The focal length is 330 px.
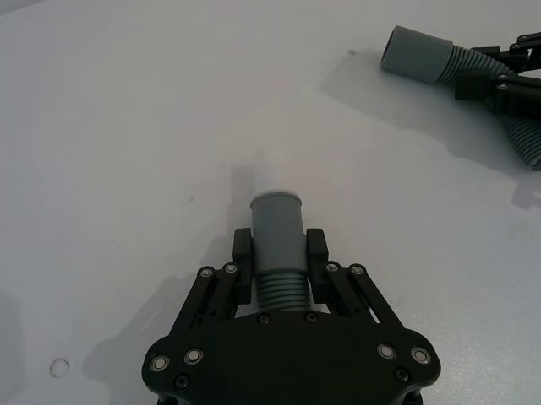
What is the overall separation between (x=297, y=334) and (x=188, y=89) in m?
0.163

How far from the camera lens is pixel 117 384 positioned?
0.138m

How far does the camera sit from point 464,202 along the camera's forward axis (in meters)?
0.199

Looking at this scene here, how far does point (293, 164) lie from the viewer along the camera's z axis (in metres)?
0.189

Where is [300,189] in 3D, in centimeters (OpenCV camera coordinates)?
(1.7, -0.8, 18.2)

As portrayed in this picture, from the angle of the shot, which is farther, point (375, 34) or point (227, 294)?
point (375, 34)

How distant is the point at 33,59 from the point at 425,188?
0.261m

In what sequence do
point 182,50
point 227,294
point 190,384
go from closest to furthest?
point 190,384
point 227,294
point 182,50

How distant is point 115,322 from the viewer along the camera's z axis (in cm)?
14.7

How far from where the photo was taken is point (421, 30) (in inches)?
10.34

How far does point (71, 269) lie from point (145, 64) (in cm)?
13.7

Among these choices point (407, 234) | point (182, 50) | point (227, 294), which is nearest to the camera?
point (227, 294)

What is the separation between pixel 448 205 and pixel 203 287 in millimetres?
150

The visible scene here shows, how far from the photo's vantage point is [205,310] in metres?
0.135

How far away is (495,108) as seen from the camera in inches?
8.11

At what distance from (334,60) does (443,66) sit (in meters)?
0.073

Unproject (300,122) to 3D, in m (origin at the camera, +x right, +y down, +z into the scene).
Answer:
(0.019, -0.049, 0.201)

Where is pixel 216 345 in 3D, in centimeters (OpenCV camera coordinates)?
(-1.6, 4.3, 10.0)

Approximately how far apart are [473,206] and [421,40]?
112 mm

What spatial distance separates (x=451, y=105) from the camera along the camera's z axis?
0.235 m

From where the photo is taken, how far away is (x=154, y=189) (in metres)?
0.175

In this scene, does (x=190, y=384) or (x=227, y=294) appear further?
(x=227, y=294)

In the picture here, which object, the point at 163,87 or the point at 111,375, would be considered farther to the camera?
the point at 163,87
